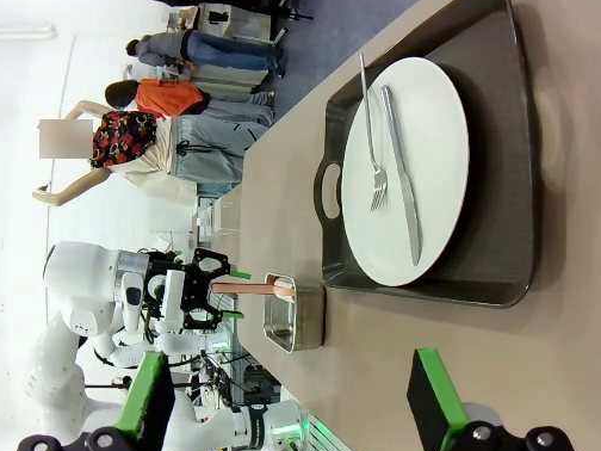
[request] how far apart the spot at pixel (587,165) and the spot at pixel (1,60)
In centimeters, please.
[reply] About 594.7cm
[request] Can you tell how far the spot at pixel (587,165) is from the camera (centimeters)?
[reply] About 26.7cm
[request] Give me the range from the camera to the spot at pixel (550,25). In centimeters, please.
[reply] About 29.4cm
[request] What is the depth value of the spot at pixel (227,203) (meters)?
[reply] About 2.421m
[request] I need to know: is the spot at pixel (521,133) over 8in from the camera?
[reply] Yes
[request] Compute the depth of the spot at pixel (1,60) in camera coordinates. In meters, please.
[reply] About 4.222m
